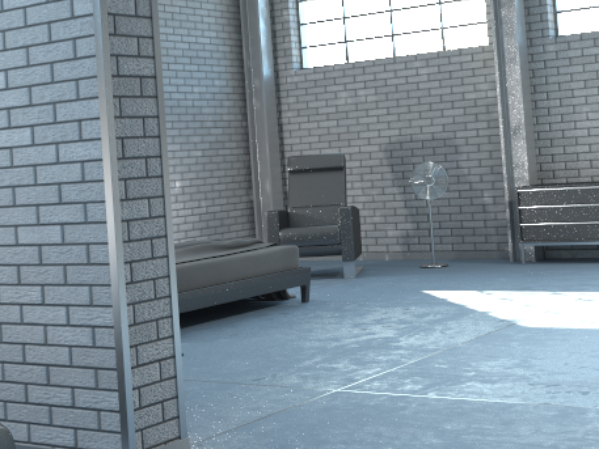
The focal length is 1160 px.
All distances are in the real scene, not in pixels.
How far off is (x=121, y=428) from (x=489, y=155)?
7.58 meters

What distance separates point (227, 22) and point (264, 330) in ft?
18.1

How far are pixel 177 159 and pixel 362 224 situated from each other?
6.61 feet

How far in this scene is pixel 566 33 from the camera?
1075 centimetres

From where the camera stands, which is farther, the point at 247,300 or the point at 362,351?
the point at 247,300

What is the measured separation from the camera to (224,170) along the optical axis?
11.9 meters

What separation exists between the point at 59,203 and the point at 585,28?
761 centimetres

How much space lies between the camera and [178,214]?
445 inches

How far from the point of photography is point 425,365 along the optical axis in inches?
227

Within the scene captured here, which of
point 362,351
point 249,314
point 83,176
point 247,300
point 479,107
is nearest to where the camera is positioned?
point 83,176

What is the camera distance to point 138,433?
159 inches

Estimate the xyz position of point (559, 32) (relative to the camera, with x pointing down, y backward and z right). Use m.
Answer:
(-1.78, -10.74, 2.38)

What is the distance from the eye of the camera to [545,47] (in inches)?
420

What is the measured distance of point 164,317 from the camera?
416cm

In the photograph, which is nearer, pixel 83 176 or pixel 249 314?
pixel 83 176

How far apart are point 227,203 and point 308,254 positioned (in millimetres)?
2013

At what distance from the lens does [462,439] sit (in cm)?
428

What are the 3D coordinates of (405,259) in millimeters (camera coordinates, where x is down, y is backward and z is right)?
(342, -11612, 1041)

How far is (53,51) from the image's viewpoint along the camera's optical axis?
405cm

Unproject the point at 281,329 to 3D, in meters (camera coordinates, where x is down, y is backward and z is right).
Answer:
(0.65, -7.33, -0.12)

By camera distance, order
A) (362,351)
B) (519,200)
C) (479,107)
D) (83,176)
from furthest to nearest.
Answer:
(479,107) > (519,200) > (362,351) > (83,176)

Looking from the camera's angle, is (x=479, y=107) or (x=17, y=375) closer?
(x=17, y=375)

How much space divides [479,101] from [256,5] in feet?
8.50
